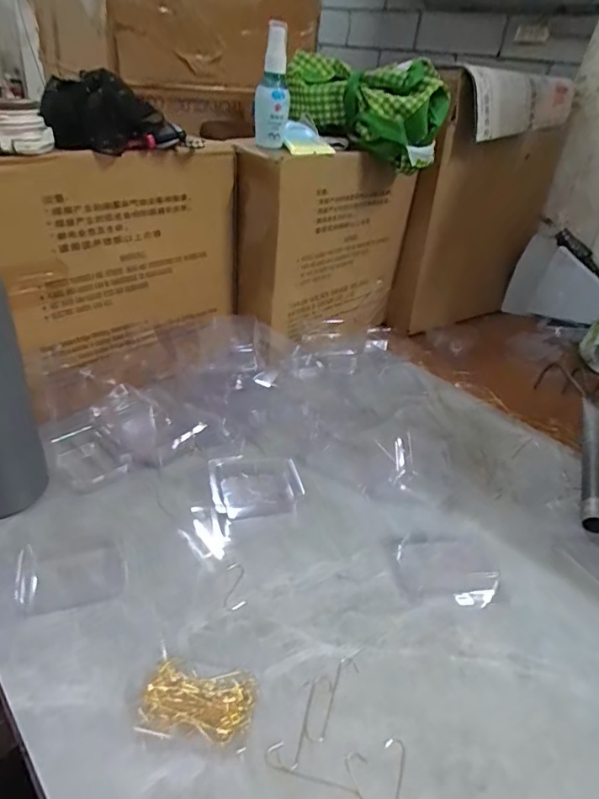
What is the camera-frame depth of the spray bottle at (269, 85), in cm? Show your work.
Edges: (271, 20), (271, 150)
Real span parallel to the image plane ≈ 14.5 cm
Span in the image = 150 - 20 = 130 px
Focal length ≈ 500 px
Distance = focal length × real span / span in the image = 500 × 14.5 / 130 = 55.8 cm
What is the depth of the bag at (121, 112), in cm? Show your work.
Edges: (55, 146), (181, 129)
Real span parallel to the image plane ≈ 12.4 cm
Span in the image = √((181 - 55)² + (146 - 129)²) = 127 px
Distance = focal length × real span / span in the image = 500 × 12.4 / 127 = 48.8 cm
